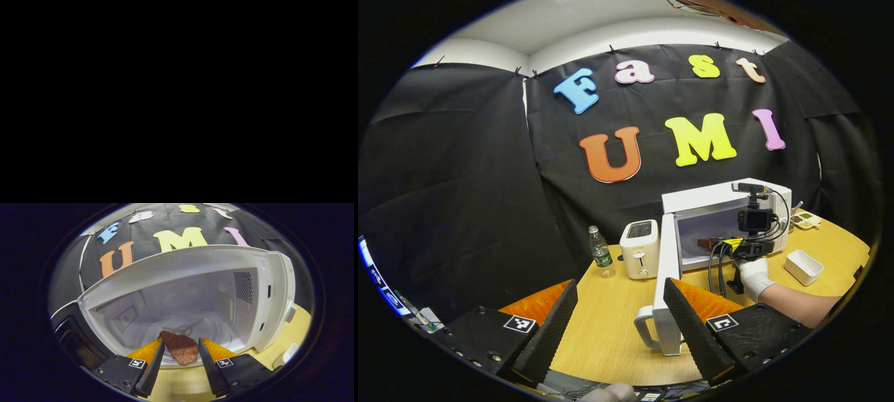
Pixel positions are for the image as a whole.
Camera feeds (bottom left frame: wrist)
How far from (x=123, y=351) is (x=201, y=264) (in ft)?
0.758

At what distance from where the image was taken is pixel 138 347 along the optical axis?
0.677 feet

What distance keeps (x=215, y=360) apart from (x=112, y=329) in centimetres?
19.4

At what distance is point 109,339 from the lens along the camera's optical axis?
0.120 meters

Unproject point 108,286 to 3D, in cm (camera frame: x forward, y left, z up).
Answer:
(7.7, 8.1, 2.5)

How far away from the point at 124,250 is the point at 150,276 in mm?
624

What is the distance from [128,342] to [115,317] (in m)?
0.079

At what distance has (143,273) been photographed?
7.4 cm

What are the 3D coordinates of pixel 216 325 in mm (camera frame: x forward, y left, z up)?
(257, -120, -76)

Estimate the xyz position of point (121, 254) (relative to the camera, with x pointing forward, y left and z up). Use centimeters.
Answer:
(41.7, 39.7, 40.1)

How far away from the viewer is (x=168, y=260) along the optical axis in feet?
0.229

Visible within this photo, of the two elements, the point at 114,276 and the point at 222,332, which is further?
the point at 222,332

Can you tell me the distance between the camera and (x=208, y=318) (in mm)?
299

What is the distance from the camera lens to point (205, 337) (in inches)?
9.11

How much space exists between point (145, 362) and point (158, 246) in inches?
25.11

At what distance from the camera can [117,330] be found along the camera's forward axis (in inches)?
6.13

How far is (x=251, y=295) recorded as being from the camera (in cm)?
11.0

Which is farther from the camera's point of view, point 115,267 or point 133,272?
point 115,267

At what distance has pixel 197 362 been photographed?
6.20 inches

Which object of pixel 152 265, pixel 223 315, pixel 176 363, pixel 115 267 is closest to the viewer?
pixel 152 265

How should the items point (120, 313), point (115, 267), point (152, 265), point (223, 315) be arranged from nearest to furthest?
point (152, 265) → point (120, 313) → point (223, 315) → point (115, 267)

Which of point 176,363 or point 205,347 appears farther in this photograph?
point 176,363

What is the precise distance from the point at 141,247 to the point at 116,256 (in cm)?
19.7
